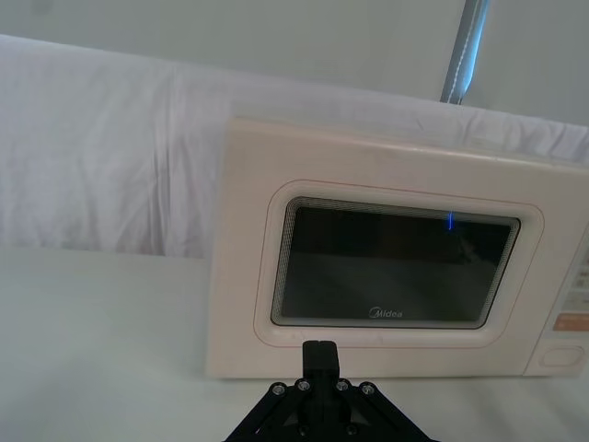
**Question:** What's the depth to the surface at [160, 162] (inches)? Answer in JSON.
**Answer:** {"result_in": 23.8}

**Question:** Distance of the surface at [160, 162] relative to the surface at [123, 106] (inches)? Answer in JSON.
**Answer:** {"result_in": 4.0}

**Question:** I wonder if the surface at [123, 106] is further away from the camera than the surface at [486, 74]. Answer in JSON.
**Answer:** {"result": false}

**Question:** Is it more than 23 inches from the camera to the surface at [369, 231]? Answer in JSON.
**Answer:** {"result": false}

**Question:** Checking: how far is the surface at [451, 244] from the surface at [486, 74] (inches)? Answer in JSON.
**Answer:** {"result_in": 29.7}

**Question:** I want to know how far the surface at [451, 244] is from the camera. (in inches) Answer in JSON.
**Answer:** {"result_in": 13.4}

